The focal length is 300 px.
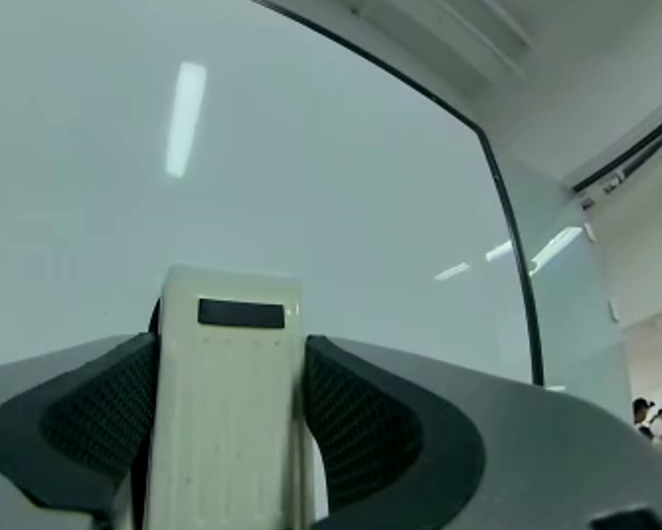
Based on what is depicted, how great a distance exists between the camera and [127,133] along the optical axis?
12.4 centimetres

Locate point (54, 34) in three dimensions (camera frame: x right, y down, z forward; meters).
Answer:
(-0.185, -0.155, 0.106)

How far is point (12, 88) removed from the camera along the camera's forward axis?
8.5cm

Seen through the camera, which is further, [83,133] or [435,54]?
[435,54]

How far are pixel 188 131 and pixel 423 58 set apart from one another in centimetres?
228.3

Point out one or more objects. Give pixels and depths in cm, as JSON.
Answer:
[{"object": "eraser", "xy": [226, 432], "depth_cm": 9.1}, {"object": "whiteboard", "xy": [107, 196], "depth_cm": 11.0}]

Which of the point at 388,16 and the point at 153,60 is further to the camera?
the point at 388,16

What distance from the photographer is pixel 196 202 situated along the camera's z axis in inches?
5.40

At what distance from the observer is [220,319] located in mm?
96

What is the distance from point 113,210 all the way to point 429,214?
0.226 m

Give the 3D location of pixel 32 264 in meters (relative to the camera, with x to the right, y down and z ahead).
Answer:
(-0.117, 0.007, 0.084)

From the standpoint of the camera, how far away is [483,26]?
1603 mm

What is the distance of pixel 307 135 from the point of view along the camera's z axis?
203 millimetres

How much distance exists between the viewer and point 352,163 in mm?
218

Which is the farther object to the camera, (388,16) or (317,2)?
(388,16)

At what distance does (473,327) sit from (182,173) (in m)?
0.225

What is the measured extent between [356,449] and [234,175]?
139 mm

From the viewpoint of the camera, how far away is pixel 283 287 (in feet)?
0.357
